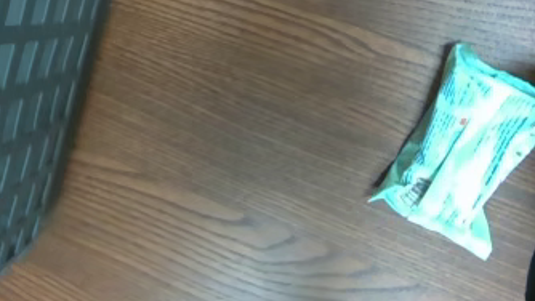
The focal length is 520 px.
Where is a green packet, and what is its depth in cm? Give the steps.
Pixel: (490, 116)
Opposite edges: (430, 227), (509, 75)
Span in the image = sqrt((509 - 430)^2 + (227 - 75)^2) = 171 px
Physical span: about 11.5 cm
Depth = focal length * physical span / span in the image = 520 * 11.5 / 171 = 35.0 cm
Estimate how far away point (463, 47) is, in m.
0.35
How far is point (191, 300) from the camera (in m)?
0.42
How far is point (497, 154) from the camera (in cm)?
34.0
